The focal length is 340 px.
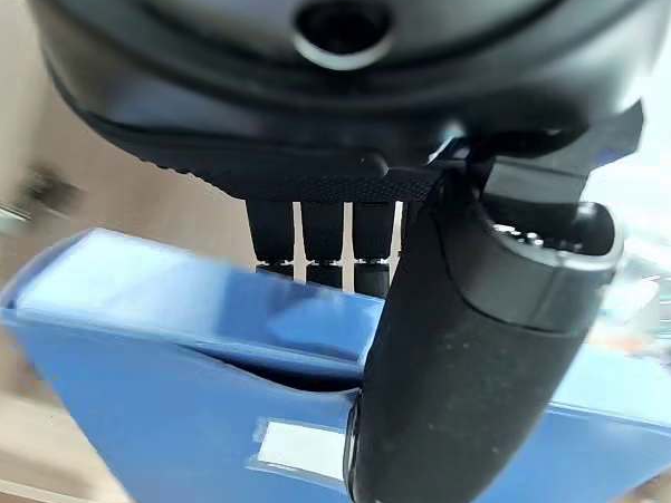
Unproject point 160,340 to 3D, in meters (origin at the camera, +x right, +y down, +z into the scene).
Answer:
(-0.055, 0.028, 0.109)

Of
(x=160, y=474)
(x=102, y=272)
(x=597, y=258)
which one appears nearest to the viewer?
(x=597, y=258)

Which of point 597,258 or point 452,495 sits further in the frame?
point 452,495

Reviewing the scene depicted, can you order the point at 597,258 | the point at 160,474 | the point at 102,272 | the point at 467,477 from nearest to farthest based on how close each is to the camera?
1. the point at 597,258
2. the point at 467,477
3. the point at 102,272
4. the point at 160,474

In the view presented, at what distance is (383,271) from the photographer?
152 mm

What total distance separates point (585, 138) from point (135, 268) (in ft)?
0.42

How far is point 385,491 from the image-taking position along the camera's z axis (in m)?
0.09

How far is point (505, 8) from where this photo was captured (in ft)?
0.13

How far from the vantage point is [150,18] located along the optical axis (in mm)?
43

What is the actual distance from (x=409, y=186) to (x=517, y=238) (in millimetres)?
46

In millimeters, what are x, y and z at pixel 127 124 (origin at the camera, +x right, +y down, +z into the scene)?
(-34, -21, 58)

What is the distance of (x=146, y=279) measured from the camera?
0.388 feet

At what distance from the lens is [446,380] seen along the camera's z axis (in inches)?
2.84

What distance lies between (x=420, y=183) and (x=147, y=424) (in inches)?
5.43

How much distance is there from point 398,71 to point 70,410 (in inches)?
6.22

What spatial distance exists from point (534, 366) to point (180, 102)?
0.08 meters

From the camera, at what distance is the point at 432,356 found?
0.07m

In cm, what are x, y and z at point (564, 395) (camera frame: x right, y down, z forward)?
(9.3, 5.8, 13.0)

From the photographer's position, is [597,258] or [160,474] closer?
[597,258]

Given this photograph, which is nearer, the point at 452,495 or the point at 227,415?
the point at 452,495

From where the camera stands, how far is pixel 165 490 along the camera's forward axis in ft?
0.58

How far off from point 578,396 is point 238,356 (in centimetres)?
13.6

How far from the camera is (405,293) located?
7.6 cm
